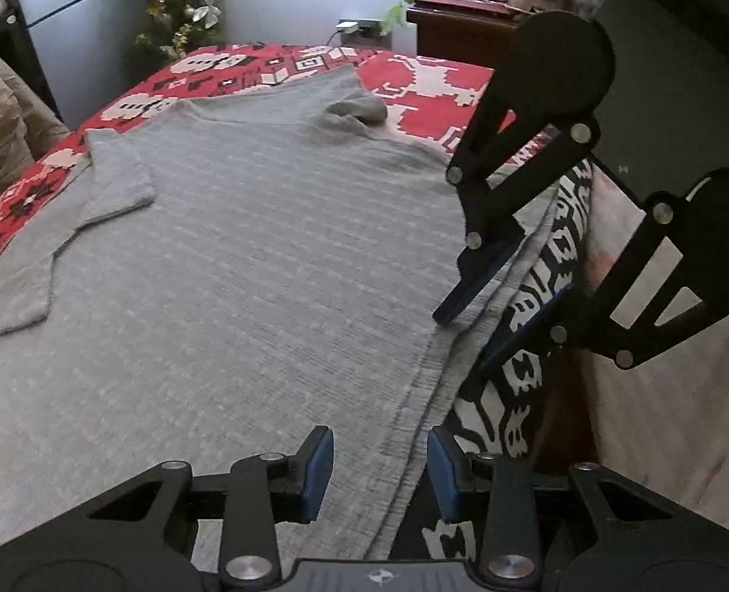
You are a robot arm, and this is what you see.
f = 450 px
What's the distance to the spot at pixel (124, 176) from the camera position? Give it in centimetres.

34.2 centimetres

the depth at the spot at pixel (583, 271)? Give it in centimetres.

28.7 centimetres

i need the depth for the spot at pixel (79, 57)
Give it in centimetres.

120.3 centimetres

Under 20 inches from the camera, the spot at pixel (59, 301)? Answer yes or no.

yes

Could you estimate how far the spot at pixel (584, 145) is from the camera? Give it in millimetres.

137 millimetres

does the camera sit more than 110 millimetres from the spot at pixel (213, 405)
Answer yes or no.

yes

